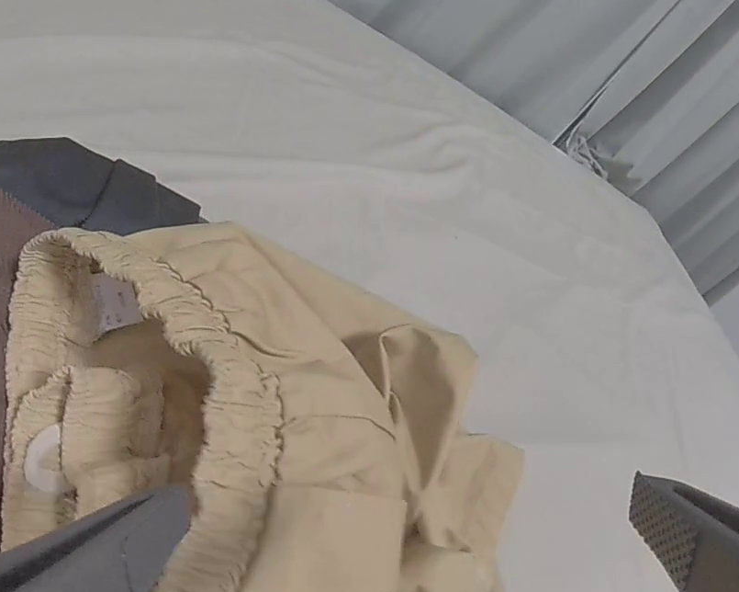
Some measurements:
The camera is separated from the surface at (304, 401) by 16.7 cm.
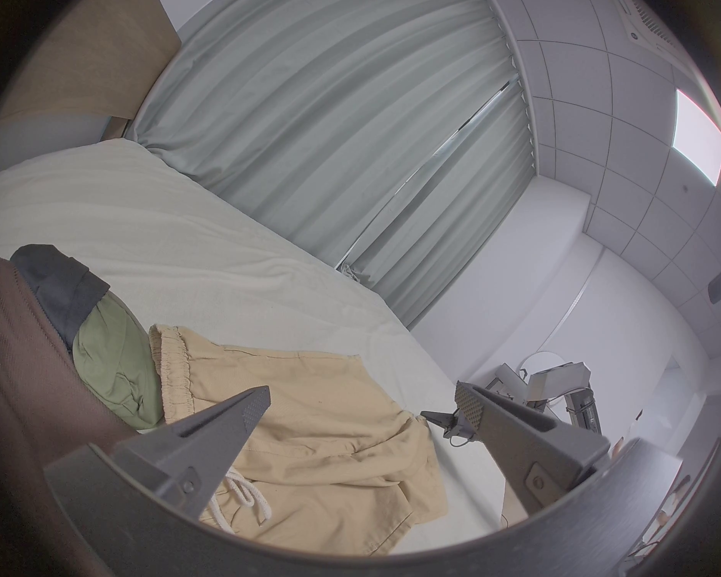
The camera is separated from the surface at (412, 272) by 183.4 cm.
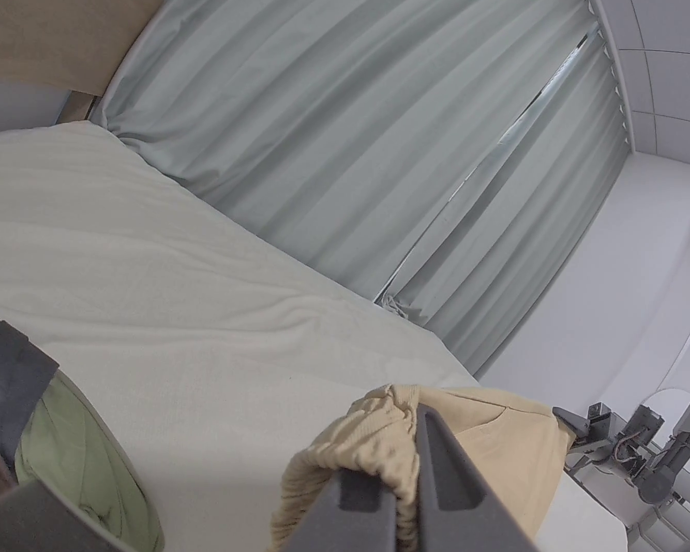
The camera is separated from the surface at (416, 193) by 116.2 cm.
